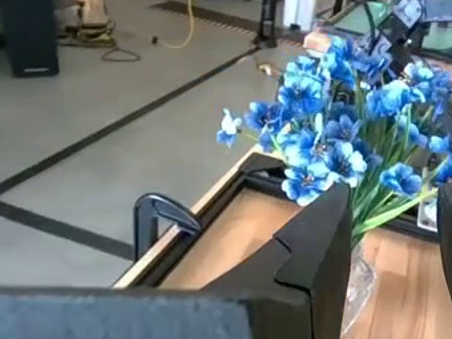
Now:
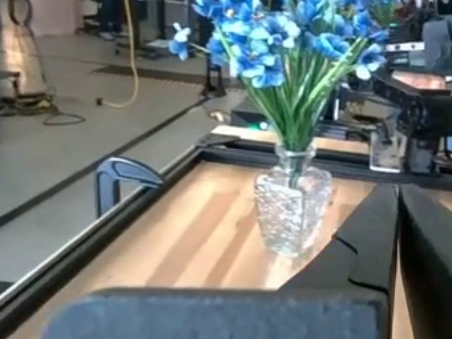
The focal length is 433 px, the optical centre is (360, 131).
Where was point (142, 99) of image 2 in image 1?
[197, 41]
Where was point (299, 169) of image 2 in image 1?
hidden
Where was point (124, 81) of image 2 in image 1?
[180, 20]
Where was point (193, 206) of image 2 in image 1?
[229, 258]
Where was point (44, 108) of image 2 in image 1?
[104, 41]
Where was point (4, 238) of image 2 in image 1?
[59, 175]
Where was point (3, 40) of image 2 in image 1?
out of view
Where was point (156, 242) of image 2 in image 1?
hidden
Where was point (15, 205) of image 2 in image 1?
[71, 141]
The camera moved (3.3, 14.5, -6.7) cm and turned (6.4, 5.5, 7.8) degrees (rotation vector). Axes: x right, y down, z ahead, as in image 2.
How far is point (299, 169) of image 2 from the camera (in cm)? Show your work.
Match in image 1: hidden, so can't triangulate
Estimated depth ~ 46.3 cm
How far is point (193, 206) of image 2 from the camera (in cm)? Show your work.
Match in image 1: (229, 258)
Lens distortion: small
Without the rotation = (229, 258) rotated by (-6.4, -5.5, -7.8) degrees = (199, 339)
Shift in y = 339 - 206 = 133 px
Pixels from centre = 339 - 131 = 208 px
Depth = (focal length * move down - pixels from centre * move ahead) / shift = (433 * 14.5 - 208 * (-6.7)) / 133 = (6278.5 - (-1393.6)) / 133 = 7672.1 / 133 = 57.7 cm
